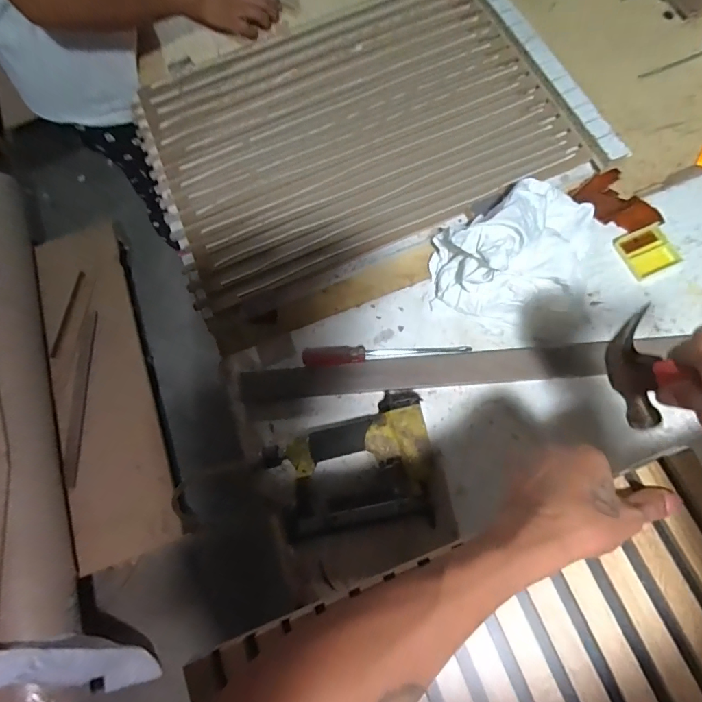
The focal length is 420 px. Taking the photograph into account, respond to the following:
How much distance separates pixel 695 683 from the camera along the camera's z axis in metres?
0.298

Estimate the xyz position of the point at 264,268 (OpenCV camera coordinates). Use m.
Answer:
(-0.123, -0.118, 0.593)

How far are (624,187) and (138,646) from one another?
160.0cm

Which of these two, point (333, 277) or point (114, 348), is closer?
point (333, 277)

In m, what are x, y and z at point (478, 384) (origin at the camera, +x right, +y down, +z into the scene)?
(0.166, 0.044, 0.541)

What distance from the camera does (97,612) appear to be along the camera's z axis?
1144mm

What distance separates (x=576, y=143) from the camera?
60.7cm

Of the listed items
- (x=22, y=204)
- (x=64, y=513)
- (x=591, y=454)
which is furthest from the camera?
(x=22, y=204)

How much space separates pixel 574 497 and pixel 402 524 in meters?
0.237

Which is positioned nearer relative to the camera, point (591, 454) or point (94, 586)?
point (591, 454)

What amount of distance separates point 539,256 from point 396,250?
0.619 feet

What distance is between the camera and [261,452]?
0.547 m

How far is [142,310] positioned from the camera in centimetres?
145.8

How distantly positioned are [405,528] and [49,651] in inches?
43.31

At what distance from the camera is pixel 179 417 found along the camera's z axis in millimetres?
1487

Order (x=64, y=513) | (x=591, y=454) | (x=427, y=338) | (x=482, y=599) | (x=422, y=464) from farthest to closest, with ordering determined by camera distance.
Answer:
1. (x=64, y=513)
2. (x=427, y=338)
3. (x=422, y=464)
4. (x=591, y=454)
5. (x=482, y=599)

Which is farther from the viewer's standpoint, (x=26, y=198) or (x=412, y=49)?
(x=26, y=198)

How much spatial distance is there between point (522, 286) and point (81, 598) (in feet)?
4.502

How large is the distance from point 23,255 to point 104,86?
97.2 cm

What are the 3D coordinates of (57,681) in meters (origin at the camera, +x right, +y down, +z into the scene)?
(-0.733, 0.825, 1.036)

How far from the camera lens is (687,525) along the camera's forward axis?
1.075ft

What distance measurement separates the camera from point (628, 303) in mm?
555

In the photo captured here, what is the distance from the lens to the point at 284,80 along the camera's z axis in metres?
0.662
